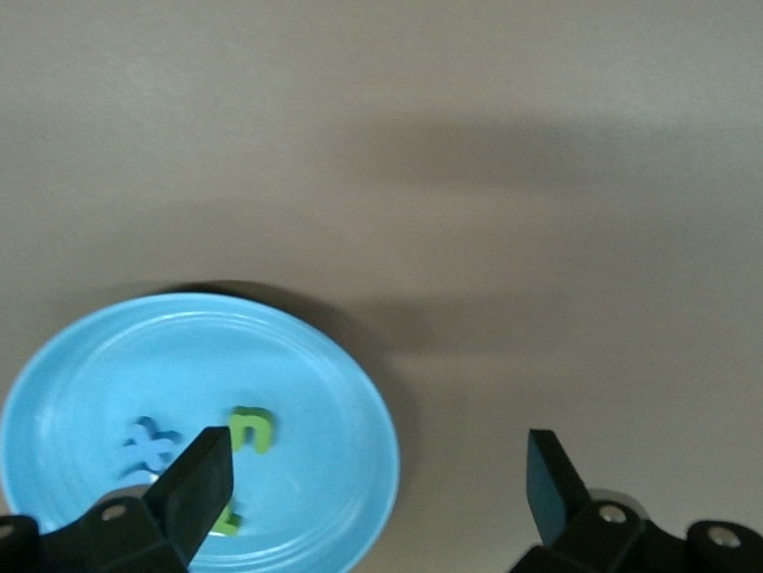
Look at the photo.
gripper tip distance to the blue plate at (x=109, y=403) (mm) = 181
